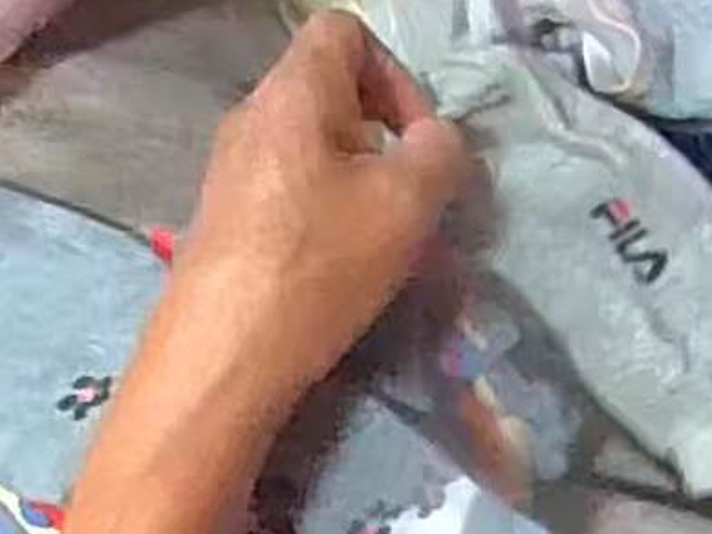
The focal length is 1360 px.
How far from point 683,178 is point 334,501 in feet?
0.48

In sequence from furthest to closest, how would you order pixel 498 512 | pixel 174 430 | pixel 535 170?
pixel 535 170
pixel 498 512
pixel 174 430

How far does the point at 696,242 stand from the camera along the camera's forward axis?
0.42m

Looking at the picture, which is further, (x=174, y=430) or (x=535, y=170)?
(x=535, y=170)

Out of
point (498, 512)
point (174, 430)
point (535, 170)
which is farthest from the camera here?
point (535, 170)

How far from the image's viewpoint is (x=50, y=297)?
0.42 meters

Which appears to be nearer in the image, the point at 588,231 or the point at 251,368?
the point at 251,368

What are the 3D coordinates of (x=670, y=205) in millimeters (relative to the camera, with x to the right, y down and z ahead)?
(99, -19, 422)

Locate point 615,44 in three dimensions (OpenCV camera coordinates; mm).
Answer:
(95, -82, 495)

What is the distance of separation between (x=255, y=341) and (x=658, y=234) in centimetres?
15.1

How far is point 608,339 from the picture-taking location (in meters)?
0.42

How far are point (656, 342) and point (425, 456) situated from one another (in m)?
0.09

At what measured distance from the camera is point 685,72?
1.634ft

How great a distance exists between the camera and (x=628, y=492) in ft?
1.42

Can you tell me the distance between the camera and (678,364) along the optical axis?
420 mm

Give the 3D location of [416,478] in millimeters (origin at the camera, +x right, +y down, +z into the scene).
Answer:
(17, 61, 391)

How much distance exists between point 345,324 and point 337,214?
29mm

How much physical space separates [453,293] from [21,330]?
0.13 meters

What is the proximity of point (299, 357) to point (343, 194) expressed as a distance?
0.148 feet

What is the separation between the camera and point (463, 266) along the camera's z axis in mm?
435

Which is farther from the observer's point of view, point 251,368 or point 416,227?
point 416,227

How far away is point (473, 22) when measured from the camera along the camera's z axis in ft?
1.64

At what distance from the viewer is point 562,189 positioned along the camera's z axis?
41.8cm
